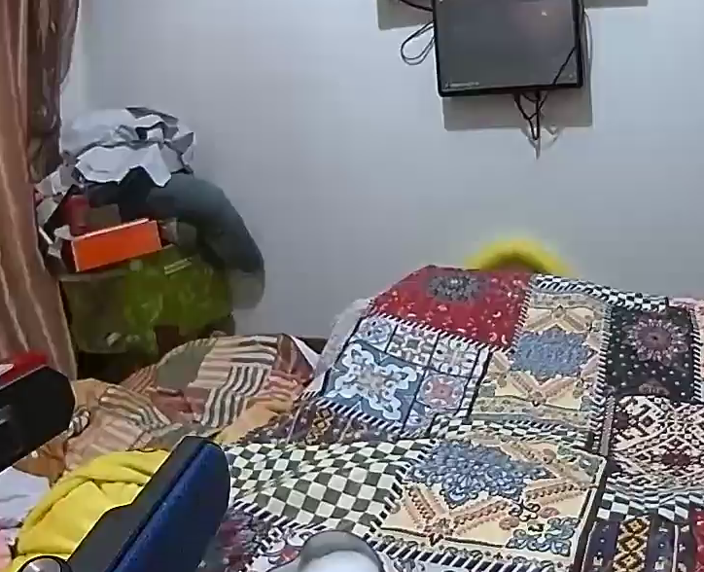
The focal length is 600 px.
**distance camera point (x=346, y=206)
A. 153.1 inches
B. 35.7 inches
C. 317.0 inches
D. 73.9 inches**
D. 73.9 inches

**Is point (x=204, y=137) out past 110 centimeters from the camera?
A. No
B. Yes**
B. Yes

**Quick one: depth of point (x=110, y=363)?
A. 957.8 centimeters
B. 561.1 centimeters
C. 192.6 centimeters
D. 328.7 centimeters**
C. 192.6 centimeters

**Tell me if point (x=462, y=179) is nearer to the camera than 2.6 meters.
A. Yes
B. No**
A. Yes

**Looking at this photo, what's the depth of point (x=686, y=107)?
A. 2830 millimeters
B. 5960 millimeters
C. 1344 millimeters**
C. 1344 millimeters

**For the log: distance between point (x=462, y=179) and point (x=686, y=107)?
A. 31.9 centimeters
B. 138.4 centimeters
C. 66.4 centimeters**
C. 66.4 centimeters

